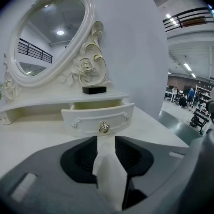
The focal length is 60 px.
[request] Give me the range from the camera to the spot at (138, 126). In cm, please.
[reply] 19.1 cm
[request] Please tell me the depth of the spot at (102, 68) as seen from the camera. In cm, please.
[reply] 24.4 cm
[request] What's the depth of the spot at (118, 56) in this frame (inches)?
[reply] 10.7 in
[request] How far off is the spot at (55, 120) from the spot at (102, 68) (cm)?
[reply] 29.0 cm
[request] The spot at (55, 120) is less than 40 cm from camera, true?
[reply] yep
